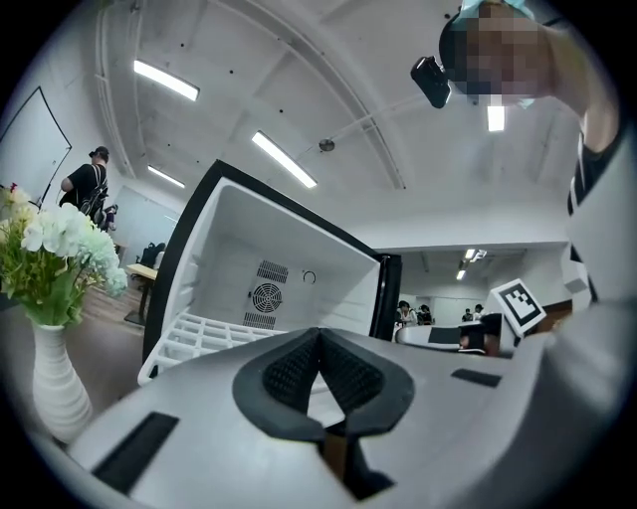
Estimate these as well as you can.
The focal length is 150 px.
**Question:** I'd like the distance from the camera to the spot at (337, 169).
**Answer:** about 2.8 metres

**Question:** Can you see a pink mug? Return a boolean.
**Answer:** false

